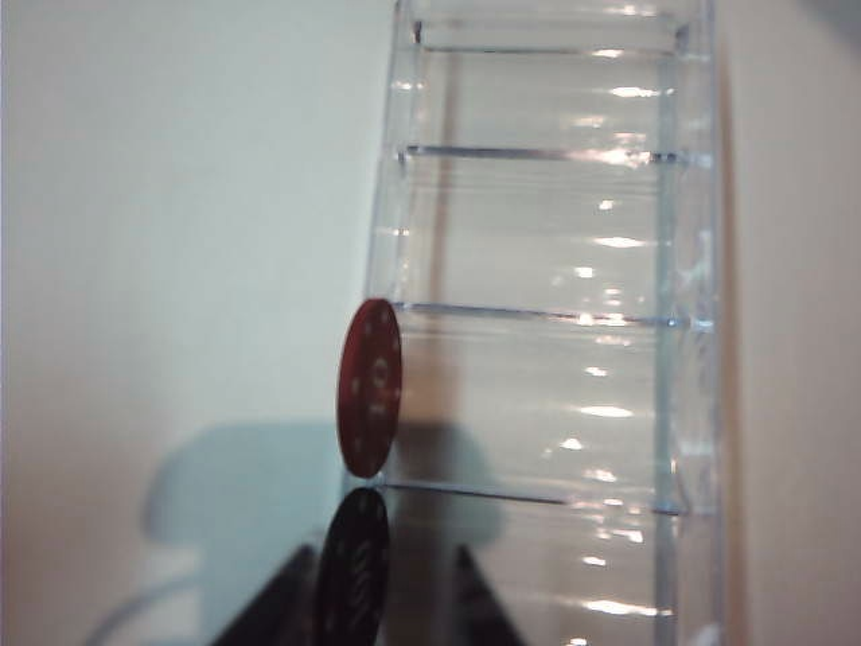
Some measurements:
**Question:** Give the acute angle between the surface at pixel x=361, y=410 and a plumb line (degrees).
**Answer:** 7 degrees

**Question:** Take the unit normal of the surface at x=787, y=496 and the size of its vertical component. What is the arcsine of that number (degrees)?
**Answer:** 90 degrees

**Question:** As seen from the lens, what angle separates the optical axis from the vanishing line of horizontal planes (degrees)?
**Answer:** 76 degrees

